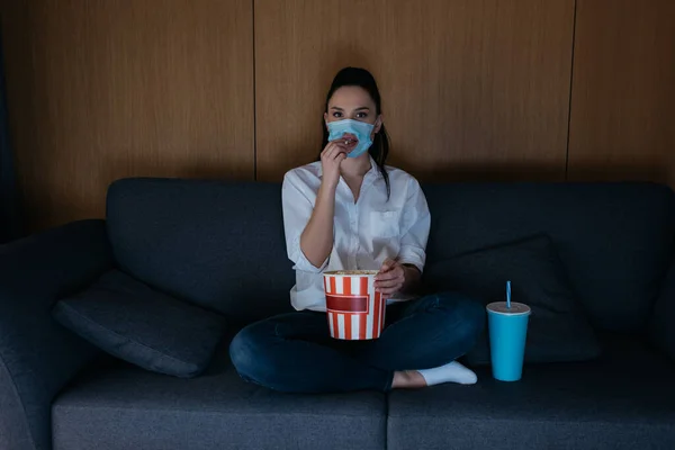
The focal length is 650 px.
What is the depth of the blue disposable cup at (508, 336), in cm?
158.4
